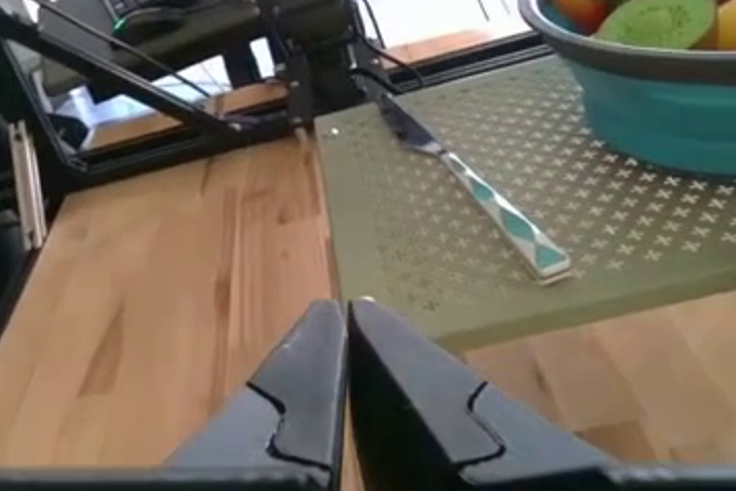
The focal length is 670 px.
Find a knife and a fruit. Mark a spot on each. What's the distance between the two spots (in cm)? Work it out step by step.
Knife: pixel (545, 256), depth ≈ 28.4 cm
Fruit: pixel (662, 19), depth ≈ 28.3 cm
Difference across the image ≈ 11.3 cm
Depth difference = 28.4 - 28.3 = 0.1 cm
Distance = √(difference across the image² + depth difference²) = √(11.3² + 0.1²) = 11.3 cm
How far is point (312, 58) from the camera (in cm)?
78.0
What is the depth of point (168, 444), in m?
0.464
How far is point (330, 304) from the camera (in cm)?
10.2
